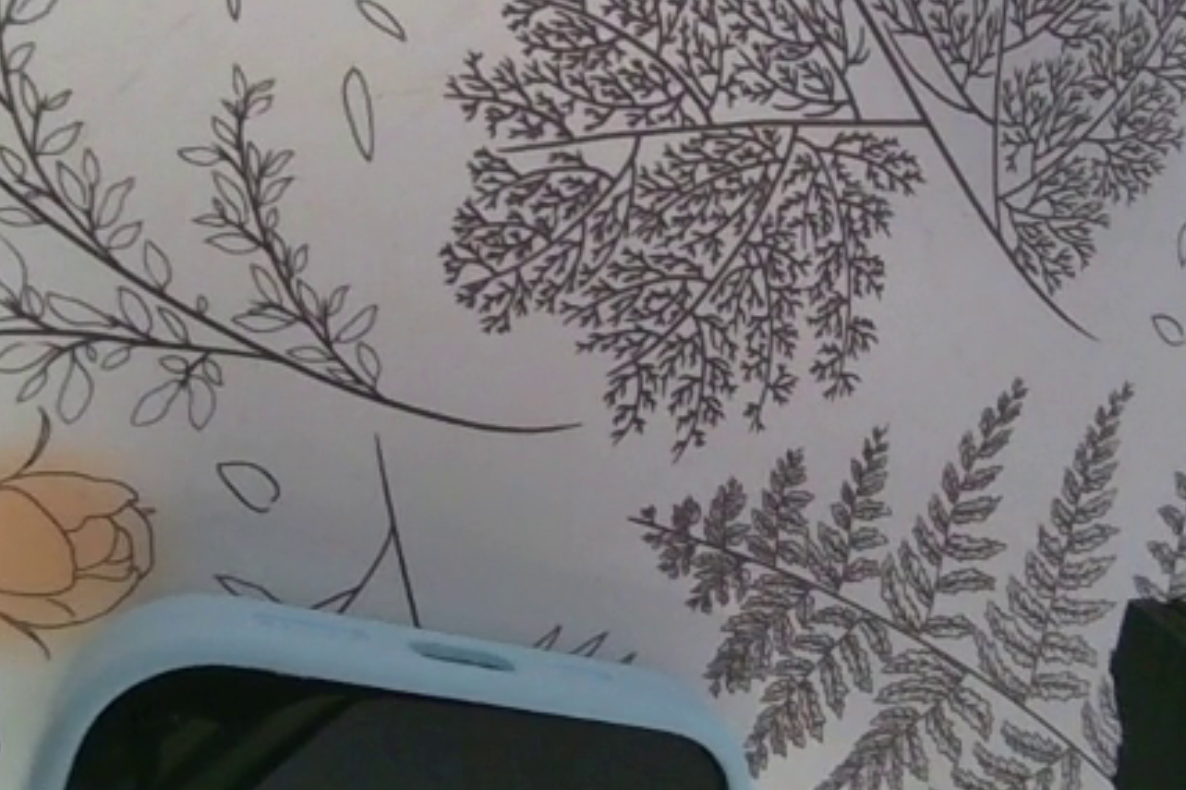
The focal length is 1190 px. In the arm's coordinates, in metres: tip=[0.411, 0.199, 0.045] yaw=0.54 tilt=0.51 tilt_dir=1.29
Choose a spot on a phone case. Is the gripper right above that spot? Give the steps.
Phone case: pixel (189, 630)
Going straight down, the gripper lands at: (438, 547)
Offset right in the image ≈ -0.026 m
Offset up in the image ≈ -0.003 m
Image right, in the arm's axes = (cos(yaw), sin(yaw)) = (cos(0.54), sin(0.54)) = (0.858, 0.514)
Image up, in the arm's axes = (-sin(yaw), cos(yaw)) = (-0.514, 0.858)
Move = offset right * image right + offset up * image up = -0.026 * (0.858, 0.514) + (-0.003) * (-0.514, 0.858) = (-0.021, -0.016) m
Goal = tip + move = (0.411, 0.199) + (-0.021, -0.016) = (0.390, 0.183) m
Length of the move = sqrt((-0.021)^2 + (-0.016)^2) = 0.026 m
Lined up (within 0.02 m)? 0.026 >= 0.02, so no
